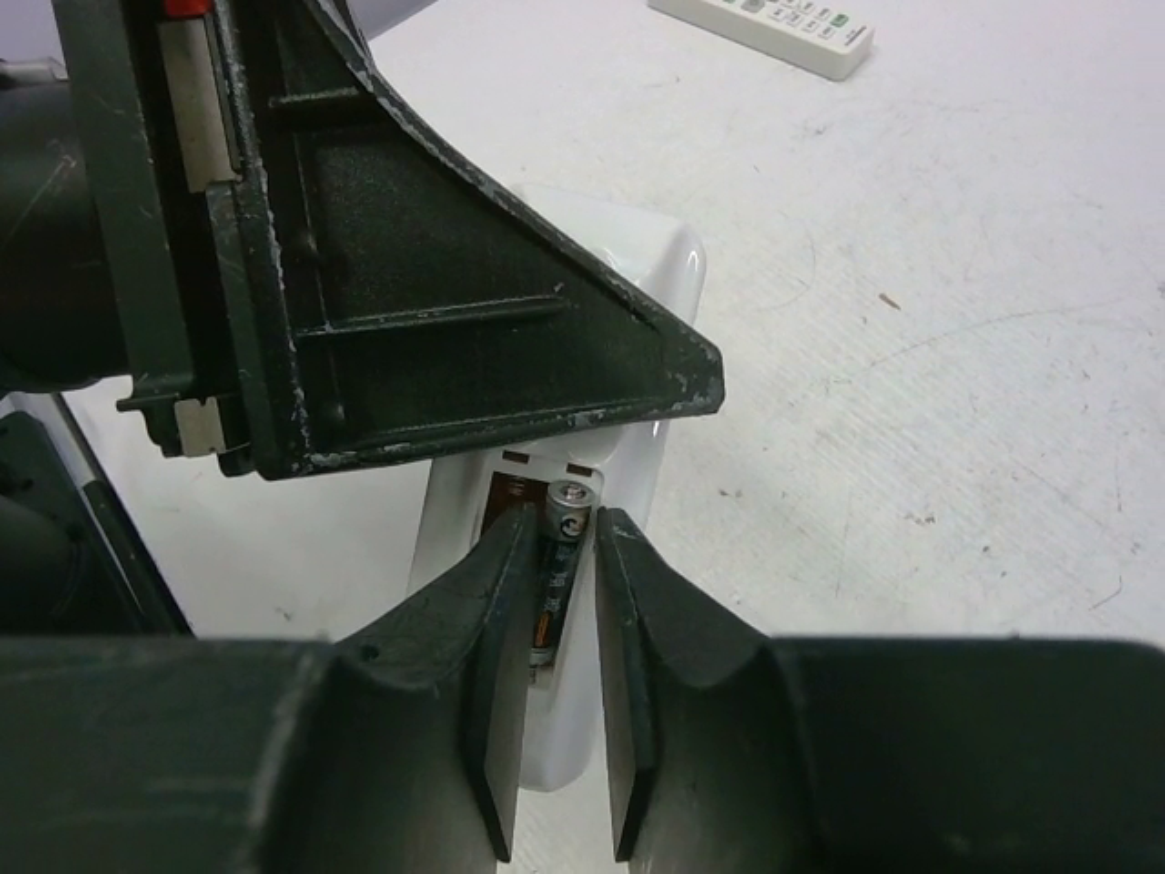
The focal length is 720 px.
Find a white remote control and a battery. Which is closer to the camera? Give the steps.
White remote control: pixel (810, 35), depth ≈ 42.3 cm
Battery: pixel (568, 505), depth ≈ 14.6 cm
Comparison: 14.6 < 42.3
Closer to the camera: battery
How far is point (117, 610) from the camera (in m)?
0.31
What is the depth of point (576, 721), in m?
0.15
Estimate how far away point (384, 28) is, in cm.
51.0
